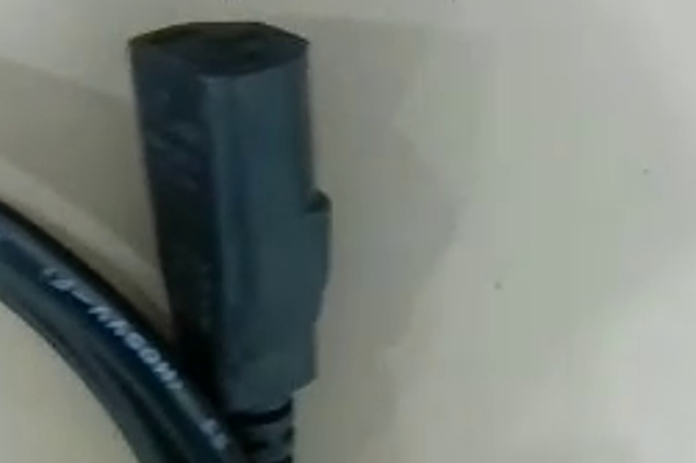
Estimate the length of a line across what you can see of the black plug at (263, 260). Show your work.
Real size ≈ 2.1 cm
Endpoints: (164, 274), (329, 251)
Size in the image = √((329 − 164)² + (274 − 251)²) = 167 px
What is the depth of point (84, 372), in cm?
12.8
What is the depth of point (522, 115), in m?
0.130
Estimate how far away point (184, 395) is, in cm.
12.6
